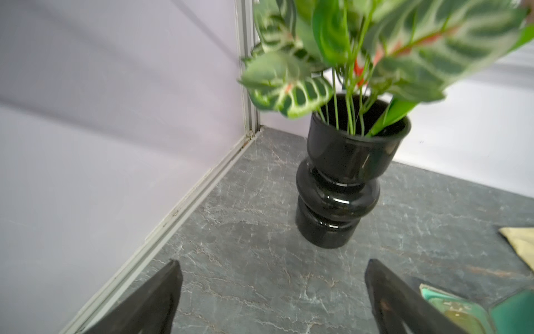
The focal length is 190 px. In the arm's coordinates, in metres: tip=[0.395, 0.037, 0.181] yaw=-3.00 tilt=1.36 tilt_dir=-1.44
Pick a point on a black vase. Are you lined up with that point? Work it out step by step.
Black vase: at (338, 185)
Going straight down, the gripper lands: below the image
Error right in the image ≈ 0.080 m
Error up in the image ≈ 0.107 m
Image right, in the arm's axes = (cos(yaw), sin(yaw)) = (cos(-3.00), sin(-3.00)) = (-0.990, -0.141)
Image up, in the arm's axes = (-sin(yaw), cos(yaw)) = (0.141, -0.990)
Move = error right × image right + error up × image up = 0.080 × (-0.990, -0.141) + 0.107 × (0.141, -0.990) = (-0.064, -0.117) m
New position = tip + move = (0.395, 0.037) + (-0.064, -0.117) = (0.331, -0.080) m
Distance to move = √((-0.064)² + (-0.117)²) = 0.133 m
Lined up (within 0.02 m)? 0.133 ≥ 0.02, so no
